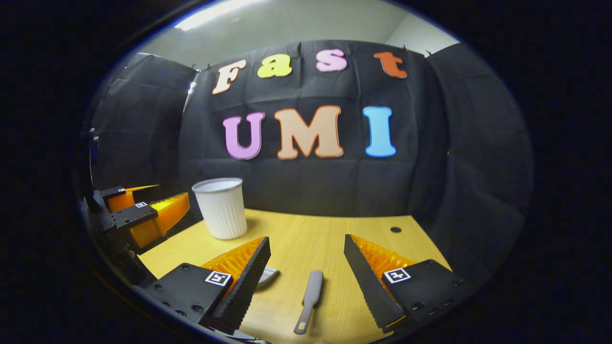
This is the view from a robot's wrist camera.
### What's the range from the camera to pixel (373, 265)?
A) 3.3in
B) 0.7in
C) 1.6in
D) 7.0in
A

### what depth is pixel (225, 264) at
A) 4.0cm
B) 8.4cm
B

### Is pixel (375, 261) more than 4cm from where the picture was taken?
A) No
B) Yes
B

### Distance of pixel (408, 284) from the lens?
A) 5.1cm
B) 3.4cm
A

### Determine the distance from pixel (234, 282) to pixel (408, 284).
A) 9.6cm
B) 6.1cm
A

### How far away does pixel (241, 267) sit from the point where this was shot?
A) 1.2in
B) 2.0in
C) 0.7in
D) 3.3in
D

